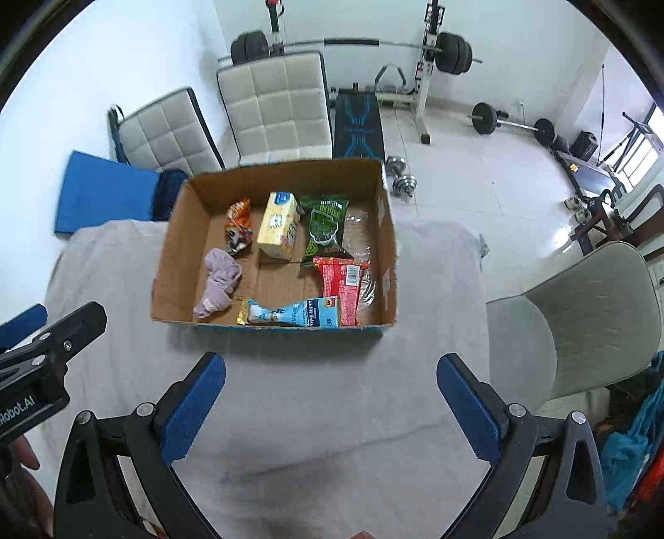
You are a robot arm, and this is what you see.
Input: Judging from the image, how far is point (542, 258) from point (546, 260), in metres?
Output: Around 0.039 metres, point to point.
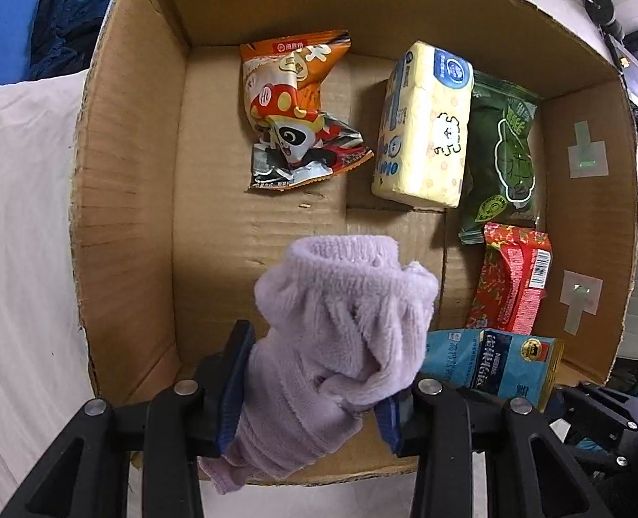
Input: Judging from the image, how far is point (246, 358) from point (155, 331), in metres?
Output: Around 0.101 metres, point to point.
